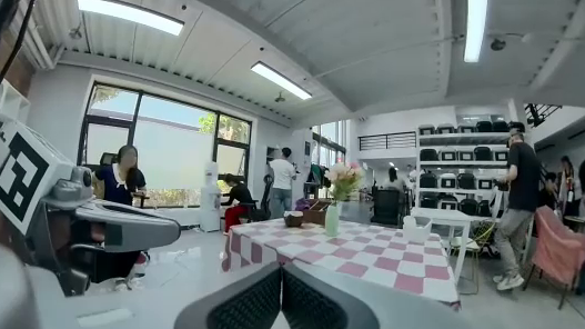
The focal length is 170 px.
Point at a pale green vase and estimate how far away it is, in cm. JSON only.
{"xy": [333, 212], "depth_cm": 65.1}
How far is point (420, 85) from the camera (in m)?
2.31
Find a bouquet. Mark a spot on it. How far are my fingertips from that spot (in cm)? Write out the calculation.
Where the fingertips would meet: at (273, 259), depth ~ 10.7 cm
Bouquet: at (345, 177), depth ~ 64.8 cm
Forward = object depth - fingertip depth = 64.8 - 10.7 = 54.1 cm
Right of the fingertips ~ 25.6 cm
Down from the fingertips ~ -6.5 cm
Distance = sqrt(forward**2 + right**2 + down**2) = sqrt(54.1**2 + 25.6**2 + (-6.5)**2) = 60.2 cm
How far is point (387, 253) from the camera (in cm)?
45.8
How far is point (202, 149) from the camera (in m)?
3.41
